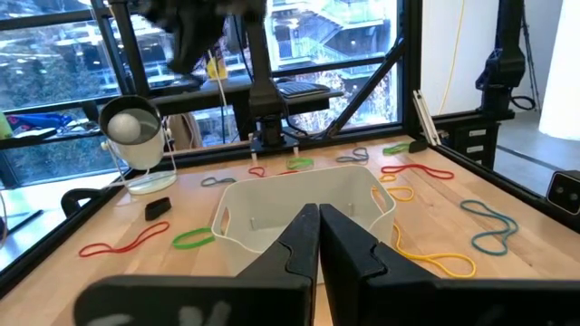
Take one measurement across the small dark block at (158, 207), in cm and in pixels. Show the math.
True size: about 4.7 cm
Edge pixels: (145, 214), (169, 202)
Size in the image = sqrt((169 - 145)^2 + (214 - 202)^2) = 27 px
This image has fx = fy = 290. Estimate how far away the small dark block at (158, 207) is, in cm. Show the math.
Depth = focal length * true size / size in the image = 290 * 4.7 / 27 = 50.5 cm
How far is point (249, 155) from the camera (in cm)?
75.9
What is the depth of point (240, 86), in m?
1.03
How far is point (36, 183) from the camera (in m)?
3.04
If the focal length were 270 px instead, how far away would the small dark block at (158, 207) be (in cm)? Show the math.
Depth = focal length * true size / size in the image = 270 * 4.7 / 27 = 47.0 cm
